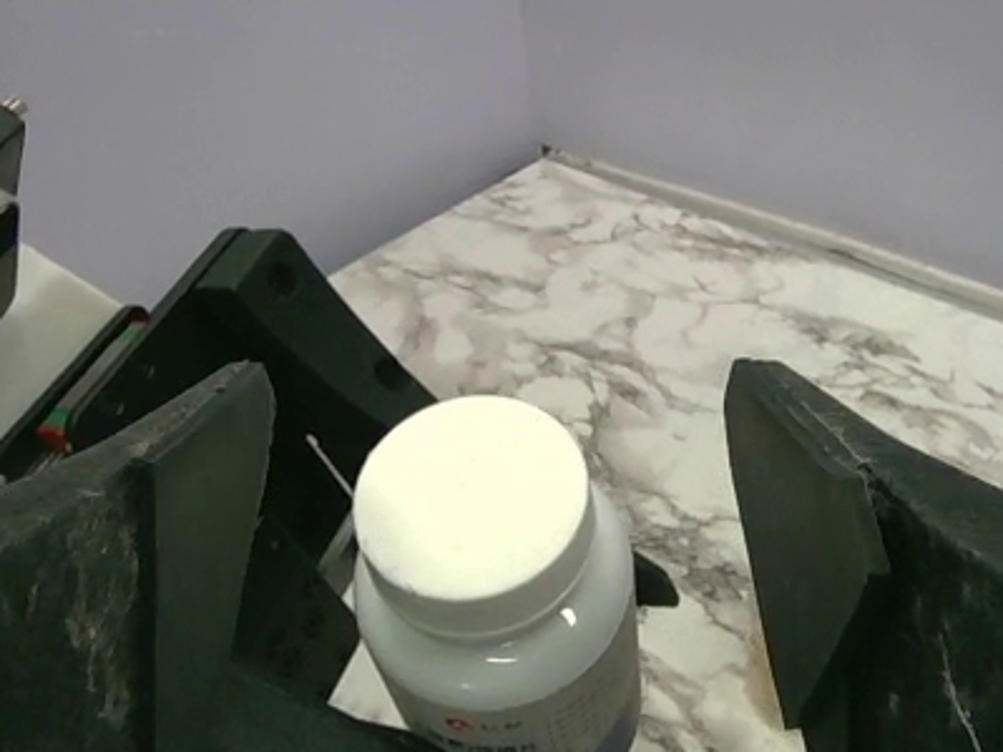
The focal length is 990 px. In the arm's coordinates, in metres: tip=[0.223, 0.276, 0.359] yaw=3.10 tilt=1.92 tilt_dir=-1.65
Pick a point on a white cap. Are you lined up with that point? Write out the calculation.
White cap: pixel (473, 511)
Where the gripper would land if lowered vertically: (512, 480)
Error right in the image ≈ -0.007 m
Error up in the image ≈ -0.004 m
Image right, in the arm's axes = (cos(yaw), sin(yaw)) = (cos(3.10), sin(3.10)) = (-0.999, 0.042)
Image up, in the arm's axes = (-sin(yaw), cos(yaw)) = (-0.042, -0.999)
Move = error right * image right + error up * image up = -0.007 * (-0.999, 0.042) + (-0.004) * (-0.042, -0.999) = (0.007, 0.004) m
Goal = tip + move = (0.223, 0.276) + (0.007, 0.004) = (0.230, 0.280) m
Distance to move = sqrt(0.007^2 + 0.004^2) = 0.008 m
Lined up (within 0.02 m)? 0.008 < 0.02, so yes
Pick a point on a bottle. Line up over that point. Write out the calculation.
Bottle: pixel (496, 612)
Where the gripper would land if lowered vertically: (512, 480)
Error right in the image ≈ -0.003 m
Error up in the image ≈ -0.017 m
Image right, in the arm's axes = (cos(yaw), sin(yaw)) = (cos(3.10), sin(3.10)) = (-0.999, 0.042)
Image up, in the arm's axes = (-sin(yaw), cos(yaw)) = (-0.042, -0.999)
Move = error right * image right + error up * image up = -0.003 * (-0.999, 0.042) + (-0.017) * (-0.042, -0.999) = (0.004, 0.017) m
Goal = tip + move = (0.223, 0.276) + (0.004, 0.017) = (0.227, 0.293) m
Distance to move = sqrt(0.004^2 + 0.017^2) = 0.017 m
Lined up to begin with (within 0.02 m)? 0.017 < 0.02, so yes
